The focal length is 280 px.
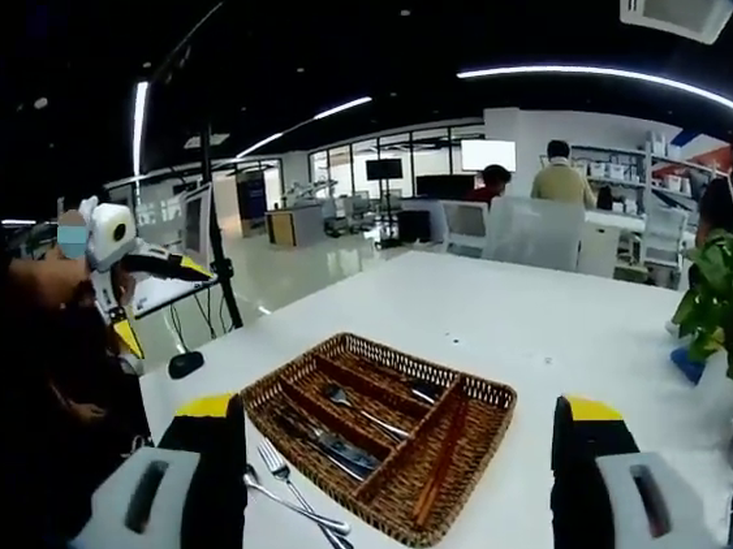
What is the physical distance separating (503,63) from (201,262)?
13.784ft

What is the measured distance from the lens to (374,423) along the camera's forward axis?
0.361m

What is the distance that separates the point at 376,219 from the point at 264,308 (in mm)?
3569

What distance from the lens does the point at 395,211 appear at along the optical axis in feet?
17.662

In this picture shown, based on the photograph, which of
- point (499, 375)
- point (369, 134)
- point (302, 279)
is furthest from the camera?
point (369, 134)

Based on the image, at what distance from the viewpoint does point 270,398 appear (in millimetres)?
422

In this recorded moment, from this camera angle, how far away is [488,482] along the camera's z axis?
240 mm

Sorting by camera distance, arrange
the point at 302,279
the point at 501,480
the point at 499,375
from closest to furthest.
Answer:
the point at 501,480, the point at 499,375, the point at 302,279

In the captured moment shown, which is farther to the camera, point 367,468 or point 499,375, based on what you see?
point 499,375

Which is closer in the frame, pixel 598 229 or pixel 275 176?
pixel 598 229

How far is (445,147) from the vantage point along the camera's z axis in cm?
532.8

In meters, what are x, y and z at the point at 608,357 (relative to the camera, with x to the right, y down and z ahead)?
(0.495, 0.174, 0.384)

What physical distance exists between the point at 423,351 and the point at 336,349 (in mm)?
176

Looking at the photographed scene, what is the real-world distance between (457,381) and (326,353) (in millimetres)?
259

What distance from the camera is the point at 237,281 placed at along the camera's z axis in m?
3.613

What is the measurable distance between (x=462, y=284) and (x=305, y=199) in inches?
212.40

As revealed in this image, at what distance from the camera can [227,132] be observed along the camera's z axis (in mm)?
4464

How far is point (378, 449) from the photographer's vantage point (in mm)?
290

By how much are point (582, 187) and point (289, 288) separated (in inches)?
126.66

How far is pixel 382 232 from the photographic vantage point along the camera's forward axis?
5303 millimetres

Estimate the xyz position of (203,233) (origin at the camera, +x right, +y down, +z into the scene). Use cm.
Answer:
(-45.8, -11.3, 66.6)

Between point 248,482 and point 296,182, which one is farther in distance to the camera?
point 296,182

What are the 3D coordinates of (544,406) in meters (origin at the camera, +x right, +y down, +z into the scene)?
(0.280, 0.215, 0.335)
